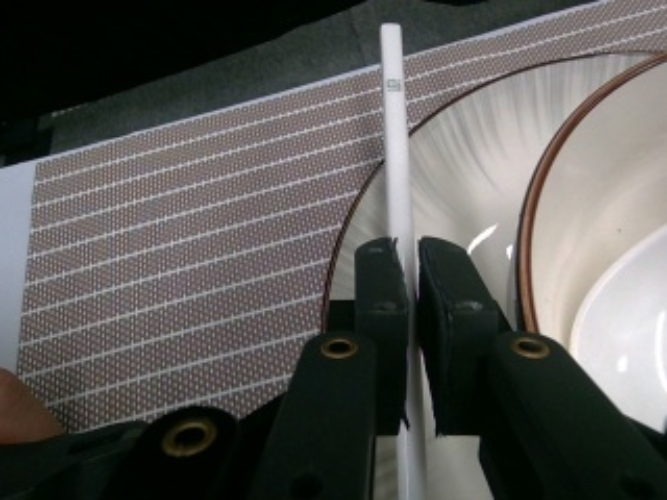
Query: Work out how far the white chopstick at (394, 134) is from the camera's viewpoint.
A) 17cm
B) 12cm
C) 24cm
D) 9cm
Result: B
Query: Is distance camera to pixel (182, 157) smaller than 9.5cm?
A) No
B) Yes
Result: A
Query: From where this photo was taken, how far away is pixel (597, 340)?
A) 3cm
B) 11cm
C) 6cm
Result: B
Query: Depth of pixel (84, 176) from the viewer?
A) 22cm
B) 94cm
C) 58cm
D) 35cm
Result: A
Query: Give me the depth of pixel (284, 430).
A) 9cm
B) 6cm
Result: B
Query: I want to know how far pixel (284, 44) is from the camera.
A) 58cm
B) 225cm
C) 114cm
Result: C
